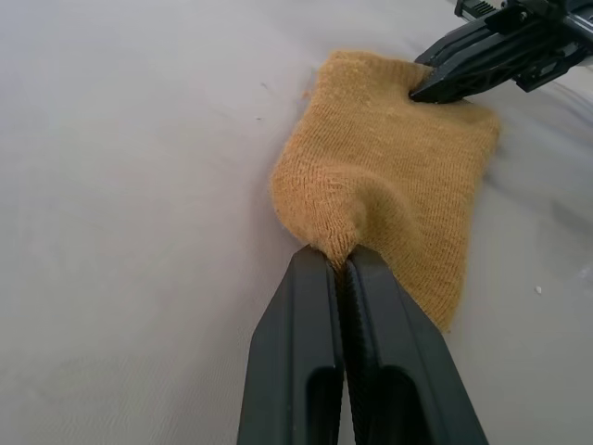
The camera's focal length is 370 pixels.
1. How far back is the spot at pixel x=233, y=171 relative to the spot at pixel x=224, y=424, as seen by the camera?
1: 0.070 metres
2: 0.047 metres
2
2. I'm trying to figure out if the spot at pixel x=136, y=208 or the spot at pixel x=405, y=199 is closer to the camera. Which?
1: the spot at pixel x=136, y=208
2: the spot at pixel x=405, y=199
1
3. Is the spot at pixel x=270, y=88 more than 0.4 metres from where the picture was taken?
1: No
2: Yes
1
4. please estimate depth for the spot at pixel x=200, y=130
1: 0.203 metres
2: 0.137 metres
2
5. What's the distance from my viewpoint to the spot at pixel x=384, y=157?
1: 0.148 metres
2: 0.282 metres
1
